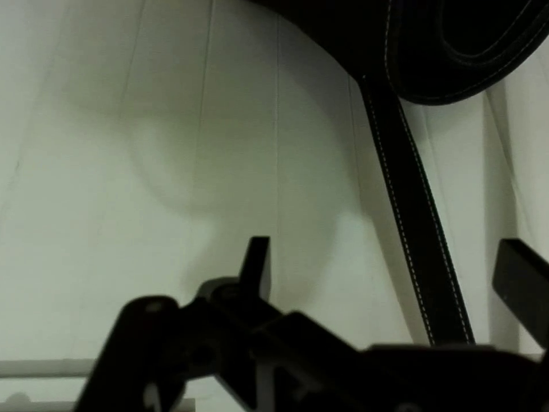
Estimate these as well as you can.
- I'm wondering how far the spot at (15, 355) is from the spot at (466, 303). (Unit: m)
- approx. 0.38 m
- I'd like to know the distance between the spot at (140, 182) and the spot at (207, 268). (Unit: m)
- approx. 0.11 m
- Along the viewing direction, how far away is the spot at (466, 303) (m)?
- approx. 0.37 m
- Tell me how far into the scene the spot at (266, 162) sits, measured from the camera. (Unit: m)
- approx. 0.42 m
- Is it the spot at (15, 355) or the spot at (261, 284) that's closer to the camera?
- the spot at (261, 284)
